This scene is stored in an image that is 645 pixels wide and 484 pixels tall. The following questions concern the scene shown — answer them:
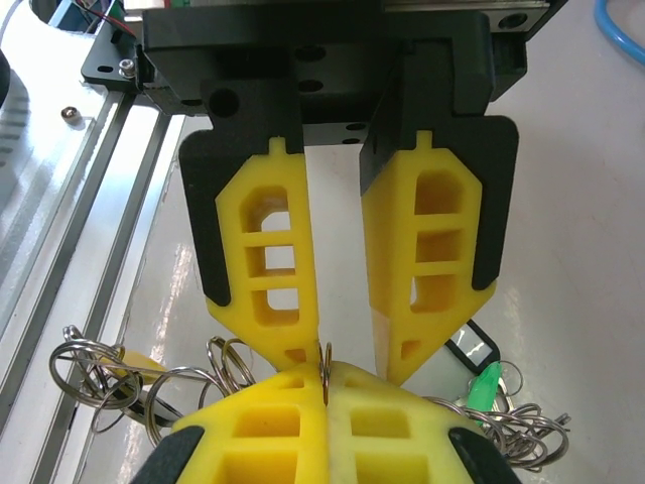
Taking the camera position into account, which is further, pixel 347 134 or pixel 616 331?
pixel 616 331

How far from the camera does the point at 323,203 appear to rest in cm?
25.0

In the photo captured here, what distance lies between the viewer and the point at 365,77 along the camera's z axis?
0.092 meters

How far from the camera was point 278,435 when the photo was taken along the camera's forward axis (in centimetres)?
7.2

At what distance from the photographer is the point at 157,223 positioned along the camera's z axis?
0.236 m

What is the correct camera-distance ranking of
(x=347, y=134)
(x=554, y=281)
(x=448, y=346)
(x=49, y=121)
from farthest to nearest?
(x=49, y=121), (x=554, y=281), (x=448, y=346), (x=347, y=134)

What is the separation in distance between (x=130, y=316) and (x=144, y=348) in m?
0.020

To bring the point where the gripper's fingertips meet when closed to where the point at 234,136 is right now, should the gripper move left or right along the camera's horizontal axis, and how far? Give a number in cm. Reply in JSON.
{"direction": "left", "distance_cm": 1.9}

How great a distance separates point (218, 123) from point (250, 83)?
0.011m

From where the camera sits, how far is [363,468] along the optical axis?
2.19 inches

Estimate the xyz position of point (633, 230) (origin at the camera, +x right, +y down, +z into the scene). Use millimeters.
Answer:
(206, -8, 257)

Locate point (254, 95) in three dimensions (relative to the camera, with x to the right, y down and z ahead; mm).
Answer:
(-14, -30, 82)

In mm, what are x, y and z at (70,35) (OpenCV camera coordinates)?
(-192, -158, 301)

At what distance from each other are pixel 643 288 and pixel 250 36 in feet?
0.900

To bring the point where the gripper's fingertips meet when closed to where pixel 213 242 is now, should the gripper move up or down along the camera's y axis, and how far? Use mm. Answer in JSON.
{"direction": "up", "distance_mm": 34}

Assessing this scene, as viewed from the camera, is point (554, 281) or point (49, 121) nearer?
point (554, 281)

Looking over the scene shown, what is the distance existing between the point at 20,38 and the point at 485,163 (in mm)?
361

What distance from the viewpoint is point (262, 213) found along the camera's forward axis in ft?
0.315

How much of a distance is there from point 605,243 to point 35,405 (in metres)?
0.334

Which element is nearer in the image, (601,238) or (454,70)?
(454,70)

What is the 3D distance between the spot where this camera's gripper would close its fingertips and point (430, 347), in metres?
0.027

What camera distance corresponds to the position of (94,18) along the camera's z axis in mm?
313

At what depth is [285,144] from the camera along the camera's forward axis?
0.083 meters

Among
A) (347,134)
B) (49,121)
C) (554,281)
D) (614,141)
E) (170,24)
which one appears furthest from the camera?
(614,141)

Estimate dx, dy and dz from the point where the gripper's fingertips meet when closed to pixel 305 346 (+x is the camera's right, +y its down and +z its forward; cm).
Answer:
(-0.5, -0.9, 0.0)

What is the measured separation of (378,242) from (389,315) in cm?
2.0

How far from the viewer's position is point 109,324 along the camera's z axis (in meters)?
0.208
